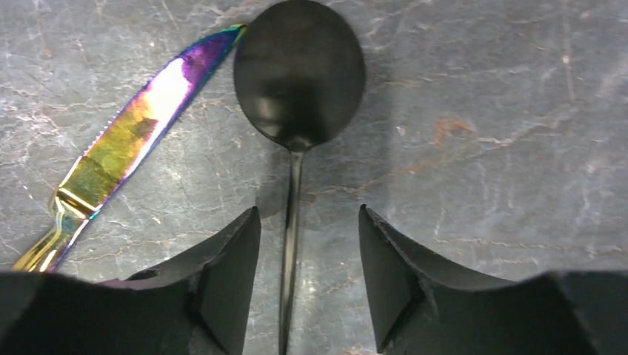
For the spot at pixel 575,222 and the spot at pixel 368,137, which is farther from the camera? Answer: The spot at pixel 575,222.
The spot at pixel 27,185 or the spot at pixel 41,321: which one is farther away from the camera? Answer: The spot at pixel 27,185.
Estimate depth: the spot at pixel 154,228. Answer: Roughly 15.7 cm.
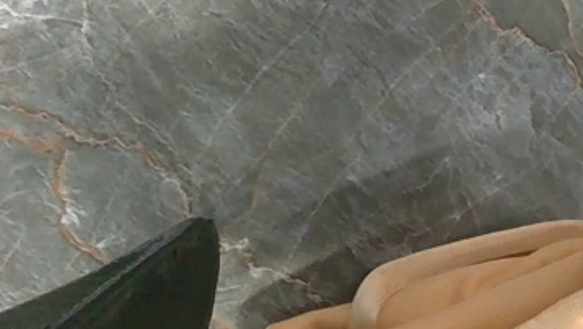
Estimate depth: the spot at pixel 202,88. Answer: Roughly 14.7 cm.
